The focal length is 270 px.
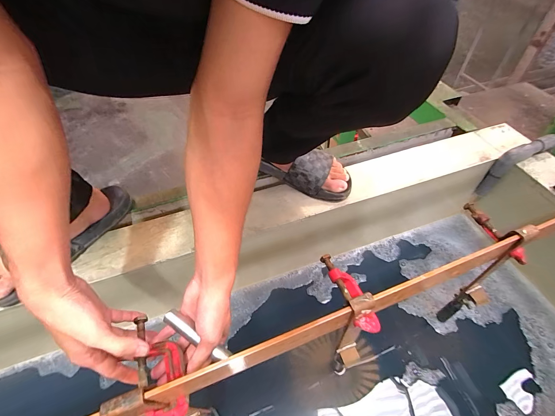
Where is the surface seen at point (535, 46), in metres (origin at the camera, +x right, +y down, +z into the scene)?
(1.651, -1.033, 1.643)

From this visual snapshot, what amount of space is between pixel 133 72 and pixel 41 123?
0.14 m

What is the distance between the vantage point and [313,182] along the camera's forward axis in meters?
0.56

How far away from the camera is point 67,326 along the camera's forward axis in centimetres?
29.9

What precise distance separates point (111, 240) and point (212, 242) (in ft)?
1.04

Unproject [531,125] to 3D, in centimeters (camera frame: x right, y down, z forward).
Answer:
(134.6, -43.7, 136.6)

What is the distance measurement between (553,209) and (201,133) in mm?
754

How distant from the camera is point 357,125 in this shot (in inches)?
11.99

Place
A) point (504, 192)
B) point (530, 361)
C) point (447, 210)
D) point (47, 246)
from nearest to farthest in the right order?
point (47, 246), point (530, 361), point (504, 192), point (447, 210)

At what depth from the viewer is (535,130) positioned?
4.428ft

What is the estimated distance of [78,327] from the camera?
0.30 metres

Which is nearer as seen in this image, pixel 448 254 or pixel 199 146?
pixel 199 146

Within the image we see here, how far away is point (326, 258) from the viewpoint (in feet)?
1.36

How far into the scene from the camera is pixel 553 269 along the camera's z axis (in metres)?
0.68

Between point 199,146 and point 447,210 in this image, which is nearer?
point 199,146

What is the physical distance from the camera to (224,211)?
324 millimetres

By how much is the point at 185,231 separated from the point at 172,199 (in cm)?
9.8

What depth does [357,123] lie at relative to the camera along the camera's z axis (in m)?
0.30

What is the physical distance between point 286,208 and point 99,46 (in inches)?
15.17

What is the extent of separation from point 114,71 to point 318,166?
1.198 feet

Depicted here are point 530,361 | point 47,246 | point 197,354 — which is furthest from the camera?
point 530,361

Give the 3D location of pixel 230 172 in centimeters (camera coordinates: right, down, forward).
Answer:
(-5.0, -3.9, 30.1)

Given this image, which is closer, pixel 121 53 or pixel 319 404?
pixel 121 53
